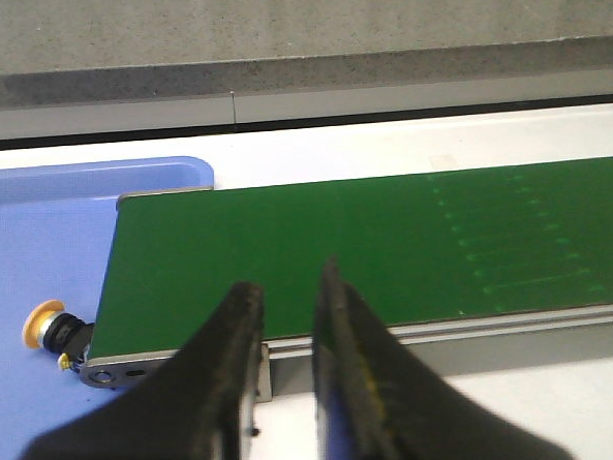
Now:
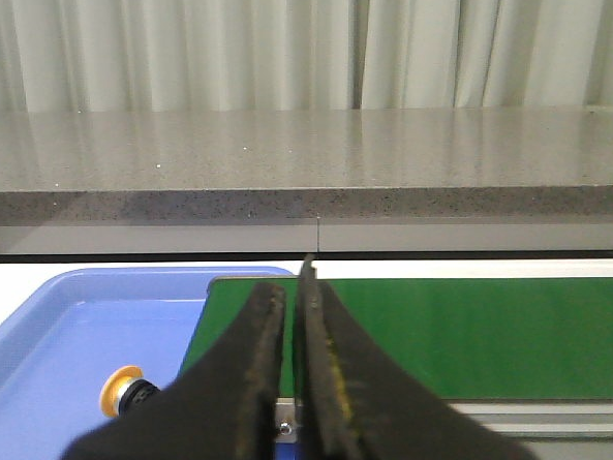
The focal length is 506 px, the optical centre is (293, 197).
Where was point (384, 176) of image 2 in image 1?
[300, 37]
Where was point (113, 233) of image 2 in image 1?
[1, 119]
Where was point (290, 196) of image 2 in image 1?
[198, 71]
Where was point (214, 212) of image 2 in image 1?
[114, 91]
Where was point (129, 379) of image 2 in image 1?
[52, 314]
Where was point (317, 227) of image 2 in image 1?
[232, 101]
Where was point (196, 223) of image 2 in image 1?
[96, 104]
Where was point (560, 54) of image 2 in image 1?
out of view
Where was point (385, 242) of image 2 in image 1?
[303, 111]
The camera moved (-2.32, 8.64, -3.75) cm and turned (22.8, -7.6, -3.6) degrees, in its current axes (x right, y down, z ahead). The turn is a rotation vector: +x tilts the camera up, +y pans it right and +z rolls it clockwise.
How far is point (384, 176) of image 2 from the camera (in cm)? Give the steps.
In image 1: (300, 37)
Lens distortion: small
Corrected for the turn = (300, 37) rotated by (-22.8, 7.6, 3.6) degrees = (370, 246)
Shift in y = 246 - 176 = 70 px
Pixels from centre = 246 - 197 = 49 px
Depth = (focal length * move down - pixels from centre * move ahead) / shift = (506 * 8.64 - 49 * (-3.75)) / 70 = (4371.84 - (-183.75)) / 70 = 4555.59 / 70 = 65.1 cm
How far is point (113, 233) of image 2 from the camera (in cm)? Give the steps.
In image 1: (1, 119)
Lens distortion: small
Corrected for the turn = (1, 119) rotated by (-22.8, 7.6, 3.6) degrees = (81, 307)
Shift in y = 307 - 233 = 74 px
Pixels from centre = 307 - 197 = 110 px
Depth = (focal length * move down - pixels from centre * move ahead) / shift = (506 * 8.64 - 110 * (-3.75)) / 74 = (4371.84 - (-412.5)) / 74 = 4784.34 / 74 = 64.7 cm
